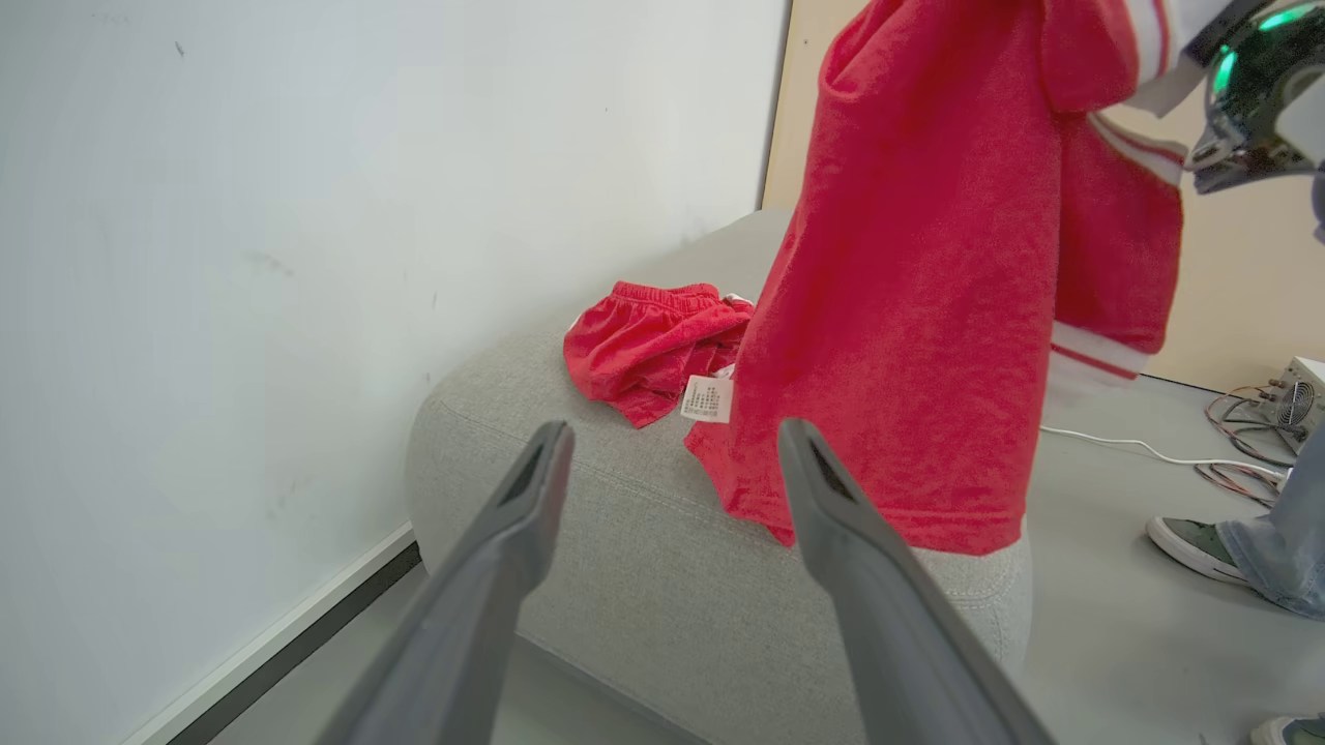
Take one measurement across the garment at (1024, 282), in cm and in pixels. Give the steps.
Actual size ≈ 16.0 cm
Edges: (800, 200), (1163, 333)
Size in the image = √((1163 - 800)² + (333 - 200)²) = 387 px
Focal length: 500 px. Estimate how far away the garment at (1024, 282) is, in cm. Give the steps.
Distance = focal length · actual size / size in the image = 500 · 16.0 / 387 = 20.7 cm
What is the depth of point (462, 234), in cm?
61.4
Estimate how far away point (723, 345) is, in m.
0.44
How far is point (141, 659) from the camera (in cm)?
41.6
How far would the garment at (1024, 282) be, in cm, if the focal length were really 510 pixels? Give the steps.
Distance = focal length · actual size / size in the image = 510 · 16.0 / 387 = 21.1 cm
